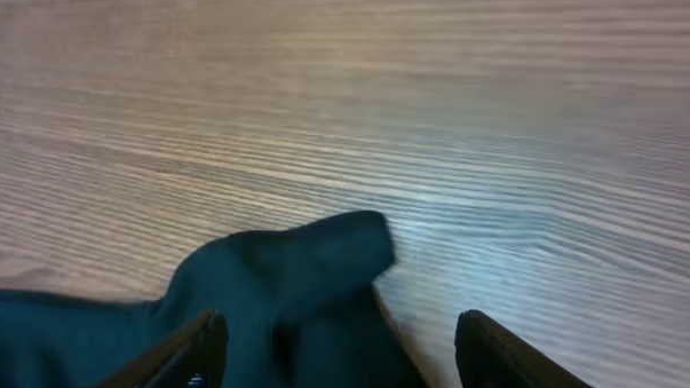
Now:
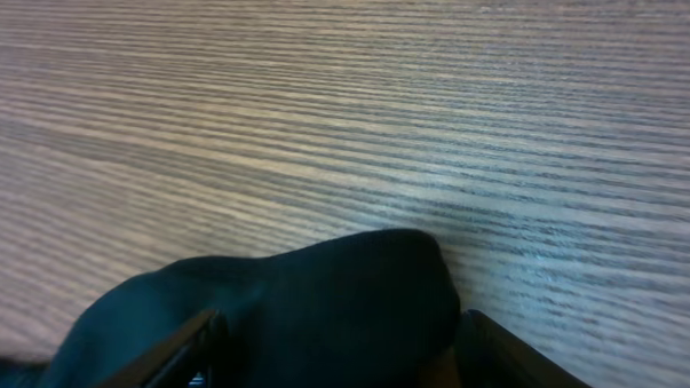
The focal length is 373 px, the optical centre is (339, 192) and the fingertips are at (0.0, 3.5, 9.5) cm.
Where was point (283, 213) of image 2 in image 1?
[295, 204]
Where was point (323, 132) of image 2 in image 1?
[317, 155]
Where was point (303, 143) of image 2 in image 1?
[305, 161]
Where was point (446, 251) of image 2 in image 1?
[388, 221]
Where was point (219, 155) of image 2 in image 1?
[252, 169]
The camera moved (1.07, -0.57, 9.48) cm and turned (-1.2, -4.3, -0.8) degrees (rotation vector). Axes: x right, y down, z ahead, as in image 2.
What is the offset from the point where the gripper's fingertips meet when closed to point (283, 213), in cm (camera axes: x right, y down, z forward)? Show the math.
Match in image 1: (295, 204)
Lens distortion: small
With the camera's turn undone = (295, 204) rotated by (1.2, 4.3, 0.8) degrees = (323, 196)
Parallax in x = 323 − 283 = 40 px
Pixels from centre = 323 − 339 = -16 px
Depth = (focal length × move right − pixels from centre × move ahead) ÷ parallax = (373 × 1.07 − (-16) × 9.48) ÷ 40 = (399.11 − (-151.68)) ÷ 40 = 550.79 ÷ 40 = 13.8 cm
Right of the camera = (x − centre x) × depth ÷ focal length = (283 − 339) × 13.8 ÷ 373 = -2.1 cm
Down from the camera = (y − centre y) × depth ÷ focal length = (213 − 192) × 13.8 ÷ 373 = 0.8 cm
From the fingertips = (right, down, depth) − fingertips = (-2.1, 0.8, 13.8) − (0.0, 3.5, 9.5) = (-2.1, -2.7, 4.3) cm
Would closing now pinch that exact spot? no
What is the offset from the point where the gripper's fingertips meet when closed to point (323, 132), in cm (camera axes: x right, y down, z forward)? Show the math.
Match in image 1: (317, 155)
Lens distortion: small
With the camera's turn undone = (317, 155) rotated by (1.2, 4.3, 0.8) degrees = (346, 147)
Parallax in x = 346 − 323 = 23 px
Pixels from centre = 346 − 339 = 7 px
Depth = (focal length × move right − pixels from centre × move ahead) ÷ parallax = (373 × 1.07 − 7 × 9.48) ÷ 23 = (399.11 − 66.36) ÷ 23 = 332.75 ÷ 23 = 14.5 cm
Right of the camera = (x − centre x) × depth ÷ focal length = (323 − 339) × 14.5 ÷ 373 = -0.6 cm
Down from the camera = (y − centre y) × depth ÷ focal length = (132 − 192) × 14.5 ÷ 373 = -2.3 cm
From the fingertips = (right, down, depth) − fingertips = (-0.6, -2.3, 14.5) − (0.0, 3.5, 9.5) = (-0.6, -5.8, 5.0) cm
Would closing now pinch that exact spot? no
